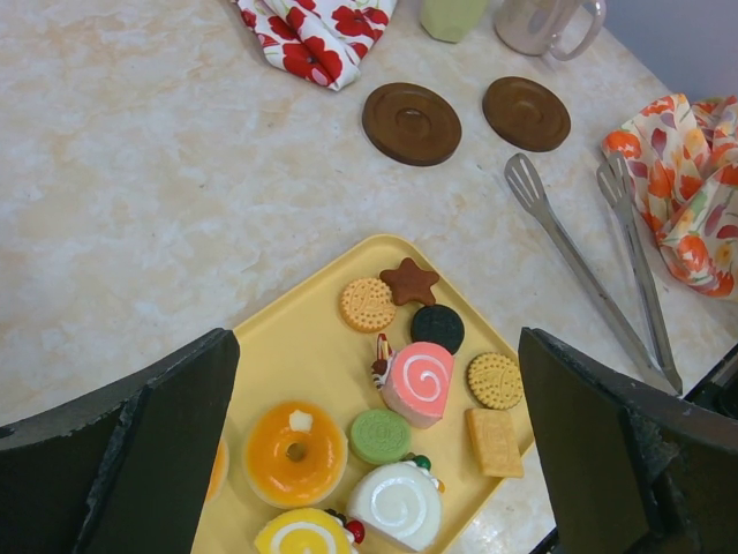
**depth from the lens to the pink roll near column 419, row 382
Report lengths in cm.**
37.0cm.

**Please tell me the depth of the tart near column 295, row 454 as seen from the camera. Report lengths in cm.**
33.8cm.

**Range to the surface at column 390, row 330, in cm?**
42.1cm.

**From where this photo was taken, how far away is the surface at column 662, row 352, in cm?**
47.0cm.

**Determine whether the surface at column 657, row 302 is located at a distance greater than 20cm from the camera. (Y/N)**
Y.

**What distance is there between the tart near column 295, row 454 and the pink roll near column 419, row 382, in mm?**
102mm.

